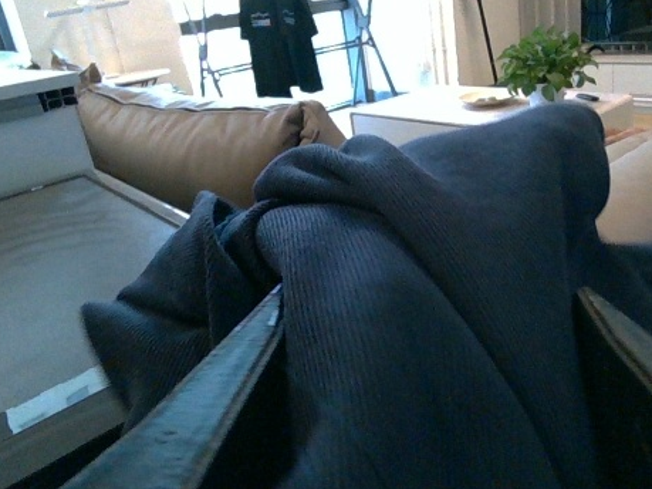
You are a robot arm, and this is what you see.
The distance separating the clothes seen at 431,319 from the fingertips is 2.0 centimeters.
